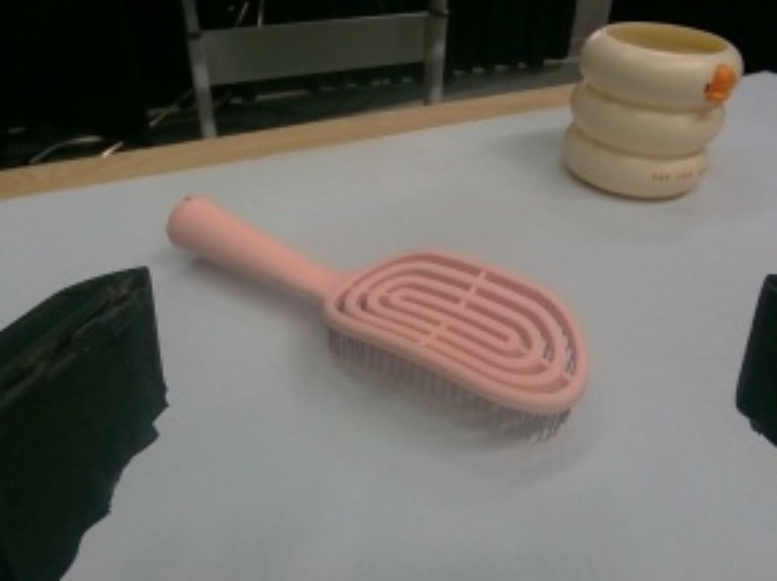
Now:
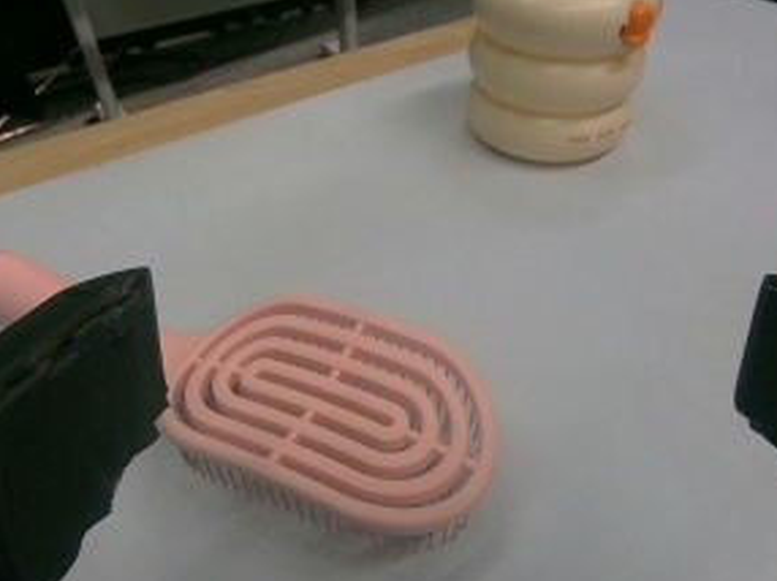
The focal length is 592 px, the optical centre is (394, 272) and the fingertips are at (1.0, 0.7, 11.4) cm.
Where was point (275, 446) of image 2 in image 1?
[421, 338]
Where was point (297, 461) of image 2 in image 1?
[438, 349]
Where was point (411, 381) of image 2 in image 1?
[522, 315]
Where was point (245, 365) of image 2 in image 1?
[391, 291]
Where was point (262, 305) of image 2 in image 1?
[405, 254]
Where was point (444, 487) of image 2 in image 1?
[548, 386]
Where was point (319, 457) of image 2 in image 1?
[454, 349]
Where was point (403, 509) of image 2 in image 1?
[519, 391]
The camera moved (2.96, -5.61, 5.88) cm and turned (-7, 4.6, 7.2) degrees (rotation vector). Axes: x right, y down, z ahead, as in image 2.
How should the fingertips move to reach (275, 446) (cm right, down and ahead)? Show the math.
In image 1: (421, 338)
Lens distortion: small
Corrected for the turn = (421, 338) rotated by (7, -4.6, -7.2) degrees = (377, 265)
Shift in y = 265 - 446 = -181 px
Pixels from centre = 265 - 272 = -7 px
Depth = (focal length × move down - pixels from centre × move ahead) / shift = (592 × (-5.61) - (-7) × 5.88) / (-181) = (-3321.12 - (-41.16)) / (-181) = -3279.96 / (-181) = 18.1 cm
Right of the camera = (x - centre x) × depth / focal length = (275 - 394) × 18.1 / 592 = -3.6 cm
Down from the camera = (y - centre y) × depth / focal length = (446 - 272) × 18.1 / 592 = 5.3 cm
Offset = (right, down, depth) - fingertips = (-3.6, 5.3, 18.1) - (1.0, 0.7, 11.4) = (-4.6, 4.6, 6.7) cm
Between the fingers? no
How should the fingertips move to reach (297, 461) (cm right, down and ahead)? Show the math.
In image 1: (438, 349)
Lens distortion: small
Corrected for the turn = (438, 349) rotated by (7, -4.6, -7.2) degrees = (395, 273)
Shift in y = 273 - 461 = -188 px
Pixels from centre = 273 - 272 = 1 px
Depth = (focal length × move down - pixels from centre × move ahead) / shift = (592 × (-5.61) - 1 × 5.88) / (-188) = (-3321.12 - 5.88) / (-188) = -3327 / (-188) = 17.7 cm
Right of the camera = (x - centre x) × depth / focal length = (297 - 394) × 17.7 / 592 = -2.9 cm
Down from the camera = (y - centre y) × depth / focal length = (461 - 272) × 17.7 / 592 = 5.7 cm
Offset = (right, down, depth) - fingertips = (-2.9, 5.7, 17.7) - (1.0, 0.7, 11.4) = (-3.9, 5.0, 6.3) cm
Between the fingers? no
